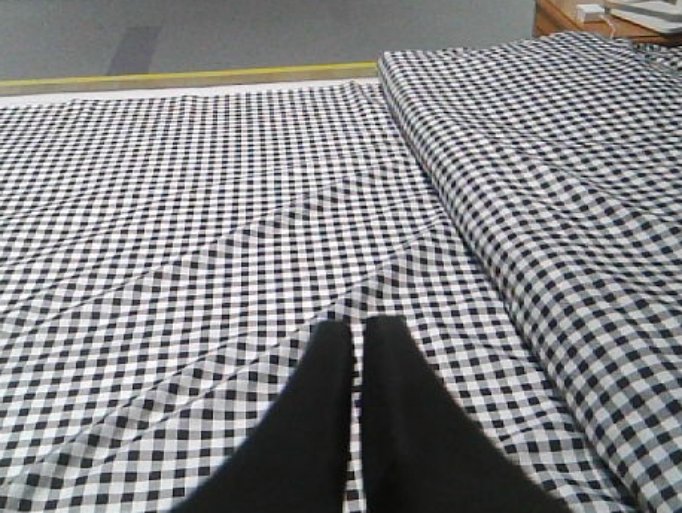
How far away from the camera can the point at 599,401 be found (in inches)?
25.72

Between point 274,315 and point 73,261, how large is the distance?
291mm

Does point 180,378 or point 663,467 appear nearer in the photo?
point 663,467

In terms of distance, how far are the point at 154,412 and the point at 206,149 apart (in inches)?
23.67

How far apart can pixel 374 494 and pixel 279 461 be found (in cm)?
2.5

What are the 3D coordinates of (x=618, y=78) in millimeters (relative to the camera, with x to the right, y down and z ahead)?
(459, -293, 1191)

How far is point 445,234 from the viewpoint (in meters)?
0.97

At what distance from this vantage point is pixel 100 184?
1.14 metres

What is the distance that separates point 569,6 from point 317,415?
6.674 ft

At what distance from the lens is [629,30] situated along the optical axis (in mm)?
1700

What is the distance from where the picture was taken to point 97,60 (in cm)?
323.1

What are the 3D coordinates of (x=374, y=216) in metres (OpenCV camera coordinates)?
(0.047, -0.055, 1.024)

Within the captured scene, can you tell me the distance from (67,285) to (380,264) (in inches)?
15.02

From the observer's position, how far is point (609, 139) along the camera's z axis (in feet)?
3.36

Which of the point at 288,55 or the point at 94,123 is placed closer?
the point at 94,123

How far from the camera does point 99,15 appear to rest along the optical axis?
384.2 centimetres

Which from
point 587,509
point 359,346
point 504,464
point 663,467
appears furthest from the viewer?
point 587,509

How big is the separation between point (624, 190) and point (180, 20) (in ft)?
10.65

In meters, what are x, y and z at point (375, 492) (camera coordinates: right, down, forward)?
(0.005, 0.030, 0.099)

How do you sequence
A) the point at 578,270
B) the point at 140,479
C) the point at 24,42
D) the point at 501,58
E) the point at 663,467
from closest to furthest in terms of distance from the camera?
the point at 663,467
the point at 140,479
the point at 578,270
the point at 501,58
the point at 24,42

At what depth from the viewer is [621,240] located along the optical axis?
81.9cm

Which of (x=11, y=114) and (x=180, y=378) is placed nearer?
(x=180, y=378)

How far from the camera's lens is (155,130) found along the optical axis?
1.31m
